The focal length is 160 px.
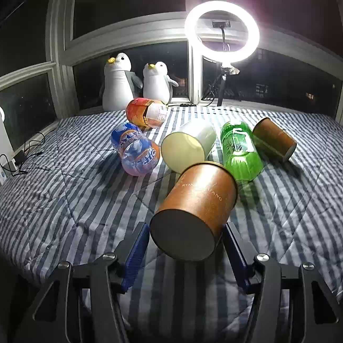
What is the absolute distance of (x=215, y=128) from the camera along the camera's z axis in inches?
16.87

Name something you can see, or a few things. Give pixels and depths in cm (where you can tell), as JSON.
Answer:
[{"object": "blue-orange bottle", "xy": [137, 152], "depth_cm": 25.2}, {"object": "green bottle", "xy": [240, 154], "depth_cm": 22.0}, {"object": "brown paper cup", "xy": [197, 208], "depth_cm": 10.7}, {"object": "orange container", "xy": [144, 111], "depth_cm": 40.4}, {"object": "striped bed", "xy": [52, 189], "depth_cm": 26.6}, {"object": "ring light", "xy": [221, 31]}]

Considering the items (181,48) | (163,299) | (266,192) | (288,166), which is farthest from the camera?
(181,48)

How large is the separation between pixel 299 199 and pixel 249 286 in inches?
8.71

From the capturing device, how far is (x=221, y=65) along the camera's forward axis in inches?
21.28

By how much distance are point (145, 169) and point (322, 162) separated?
41.6 cm

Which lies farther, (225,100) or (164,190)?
(225,100)

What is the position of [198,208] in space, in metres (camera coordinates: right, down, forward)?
(0.018, 0.025, 0.107)

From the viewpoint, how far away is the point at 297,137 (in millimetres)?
376

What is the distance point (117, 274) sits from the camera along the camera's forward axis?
2.70 inches

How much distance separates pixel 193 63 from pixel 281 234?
70.0 centimetres

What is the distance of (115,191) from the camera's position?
247 millimetres

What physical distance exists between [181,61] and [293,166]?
0.65 metres

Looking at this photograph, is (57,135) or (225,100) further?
(225,100)

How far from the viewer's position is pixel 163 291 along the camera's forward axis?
0.419 ft

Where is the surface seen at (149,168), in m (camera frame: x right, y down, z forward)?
(-0.037, -0.004, 0.278)

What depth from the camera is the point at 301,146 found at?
332mm

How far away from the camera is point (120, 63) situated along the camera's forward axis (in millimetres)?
552
